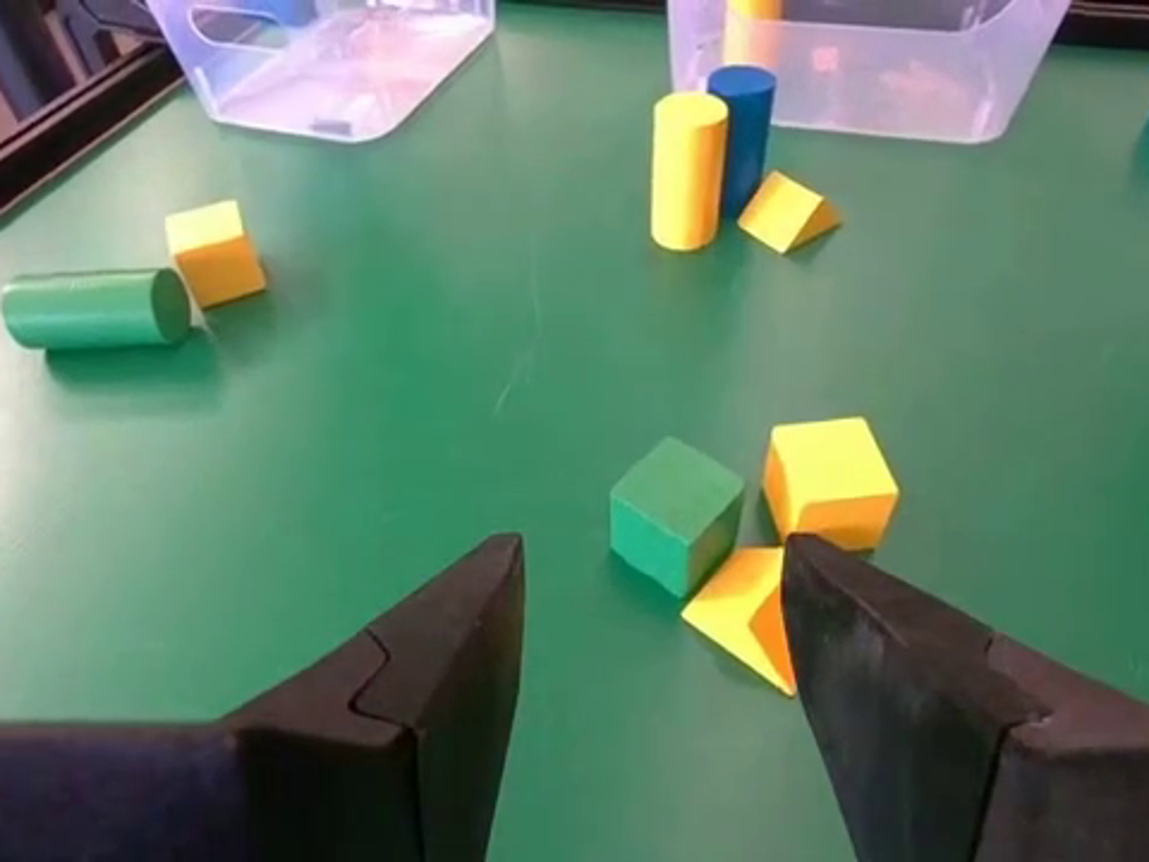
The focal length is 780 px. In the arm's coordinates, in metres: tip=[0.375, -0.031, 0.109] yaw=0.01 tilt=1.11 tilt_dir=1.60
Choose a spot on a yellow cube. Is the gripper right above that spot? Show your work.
Yellow cube: at (831, 480)
Going straight down, the gripper lands at: (650, 835)
Error right in the picture ≈ 0.057 m
Error up in the picture ≈ 0.086 m
Picture right, in the arm's axes = (cos(yaw), sin(yaw)) = (cos(0.01), sin(0.01)) = (1.000, 0.010)
Picture up, in the arm's axes = (-sin(yaw), cos(yaw)) = (-0.010, 1.000)
Move = error right · picture right + error up · picture up = 0.057 · (1.000, 0.010) + 0.086 · (-0.010, 1.000) = (0.056, 0.087) m
Target = tip + move = (0.375, -0.031) + (0.056, 0.087) = (0.431, 0.056) m
Length of the move = √(0.056² + 0.087²) = 0.103 m
Lined up (within 0.02 m)? 0.103 ≥ 0.02, so no
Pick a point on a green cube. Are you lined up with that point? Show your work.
Green cube: at (676, 508)
Going straight down, the gripper lands at: (650, 835)
Error right in the picture ≈ 0.011 m
Error up in the picture ≈ 0.077 m
Picture right, in the arm's axes = (cos(yaw), sin(yaw)) = (cos(0.01), sin(0.01)) = (1.000, 0.010)
Picture up, in the arm's axes = (-sin(yaw), cos(yaw)) = (-0.010, 1.000)
Move = error right · picture right + error up · picture up = 0.011 · (1.000, 0.010) + 0.077 · (-0.010, 1.000) = (0.010, 0.077) m
Target = tip + move = (0.375, -0.031) + (0.010, 0.077) = (0.385, 0.046) m
Length of the move = √(0.010² + 0.077²) = 0.078 m
Lined up (within 0.02 m)? 0.078 ≥ 0.02, so no
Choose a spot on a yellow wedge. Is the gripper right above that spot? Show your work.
Yellow wedge: at (743, 614)
Going straight down, the gripper lands at: (650, 835)
Error right in the picture ≈ 0.029 m
Error up in the picture ≈ 0.053 m
Picture right, in the arm's axes = (cos(yaw), sin(yaw)) = (cos(0.01), sin(0.01)) = (1.000, 0.010)
Picture up, in the arm's axes = (-sin(yaw), cos(yaw)) = (-0.010, 1.000)
Move = error right · picture right + error up · picture up = 0.029 · (1.000, 0.010) + 0.053 · (-0.010, 1.000) = (0.028, 0.053) m
Target = tip + move = (0.375, -0.031) + (0.028, 0.053) = (0.403, 0.022) m
Length of the move = √(0.028² + 0.053²) = 0.060 m
Lined up (within 0.02 m)? 0.060 ≥ 0.02, so no
